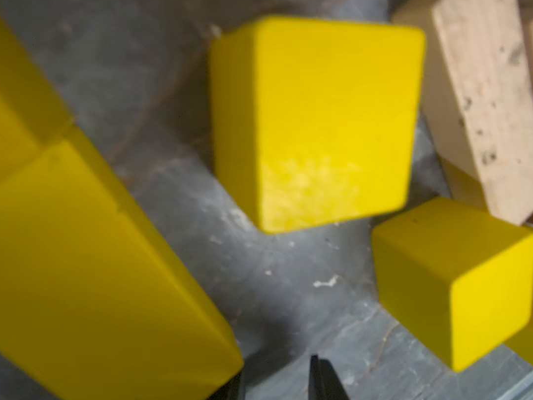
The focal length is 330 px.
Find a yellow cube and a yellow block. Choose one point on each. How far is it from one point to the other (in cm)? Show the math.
Yellow cube: at (453, 259), depth ≈ 8.1 cm
Yellow block: at (313, 85), depth ≈ 4.9 cm
Offset in the image plane ≈ 4.9 cm
Depth offset = 8.1 − 4.9 = 3.2 cm
Total distance = √(offset in the image plane² + depth offset²) = √(4.9² + 3.2²) = 5.9 cm
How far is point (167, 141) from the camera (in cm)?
7.0
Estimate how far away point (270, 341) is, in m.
0.097
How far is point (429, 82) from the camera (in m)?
0.086
